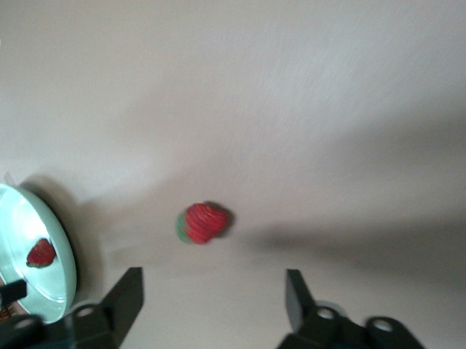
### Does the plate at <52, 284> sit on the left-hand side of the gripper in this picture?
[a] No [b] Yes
[b]

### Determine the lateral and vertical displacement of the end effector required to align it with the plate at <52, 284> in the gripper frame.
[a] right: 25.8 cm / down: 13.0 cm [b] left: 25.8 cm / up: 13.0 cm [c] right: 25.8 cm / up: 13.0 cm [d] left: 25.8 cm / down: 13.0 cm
[d]

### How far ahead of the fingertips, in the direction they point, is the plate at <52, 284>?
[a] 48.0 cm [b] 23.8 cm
[b]

